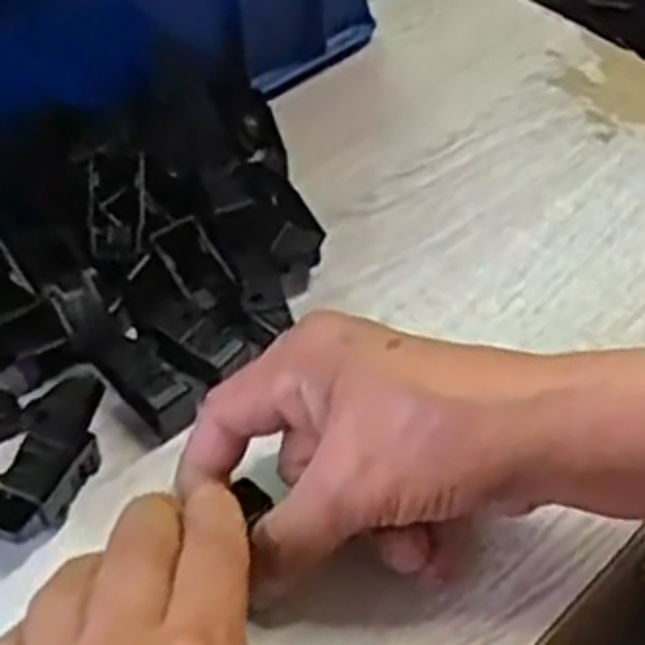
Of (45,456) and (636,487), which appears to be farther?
(45,456)

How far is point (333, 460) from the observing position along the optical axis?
0.350m

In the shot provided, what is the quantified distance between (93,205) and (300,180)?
3.65 inches

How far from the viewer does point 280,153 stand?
514 millimetres

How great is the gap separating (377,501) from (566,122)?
279mm

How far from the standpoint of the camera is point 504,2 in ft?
2.027

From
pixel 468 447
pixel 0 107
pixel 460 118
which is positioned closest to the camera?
pixel 468 447

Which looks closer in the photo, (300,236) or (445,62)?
(300,236)

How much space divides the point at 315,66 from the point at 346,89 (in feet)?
0.061

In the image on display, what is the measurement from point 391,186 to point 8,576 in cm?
24.1

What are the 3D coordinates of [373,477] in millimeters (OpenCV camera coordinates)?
(16, 48, 344)

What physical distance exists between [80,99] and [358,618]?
24.1 centimetres

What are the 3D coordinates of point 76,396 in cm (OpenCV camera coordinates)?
(-8.8, 2.7, 41.1)

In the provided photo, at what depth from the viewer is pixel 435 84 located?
0.568 meters

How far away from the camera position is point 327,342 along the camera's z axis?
364mm

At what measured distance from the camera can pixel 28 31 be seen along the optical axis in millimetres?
462

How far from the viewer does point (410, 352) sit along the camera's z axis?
0.359 metres

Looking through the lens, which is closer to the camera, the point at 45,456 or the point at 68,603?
the point at 68,603

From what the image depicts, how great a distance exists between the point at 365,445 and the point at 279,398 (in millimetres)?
44

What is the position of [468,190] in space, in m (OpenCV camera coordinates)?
(0.068, -0.062, 0.518)

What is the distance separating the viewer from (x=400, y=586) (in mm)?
381

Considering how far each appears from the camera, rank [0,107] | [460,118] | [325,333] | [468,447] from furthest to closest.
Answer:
[460,118]
[0,107]
[325,333]
[468,447]

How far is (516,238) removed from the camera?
49.8 centimetres
